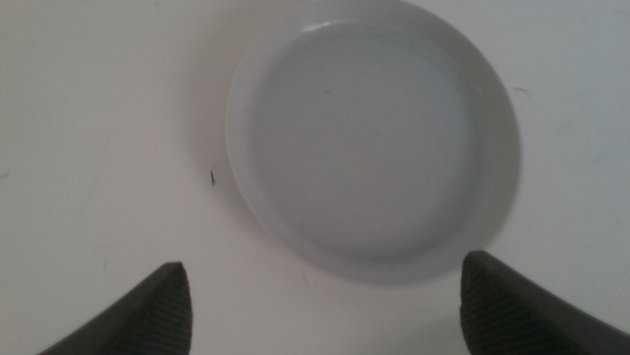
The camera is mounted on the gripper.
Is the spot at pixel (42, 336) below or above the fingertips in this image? Below
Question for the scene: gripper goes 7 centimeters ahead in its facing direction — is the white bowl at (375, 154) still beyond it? Yes
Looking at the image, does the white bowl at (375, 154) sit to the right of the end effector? Yes
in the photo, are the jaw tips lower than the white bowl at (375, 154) Yes
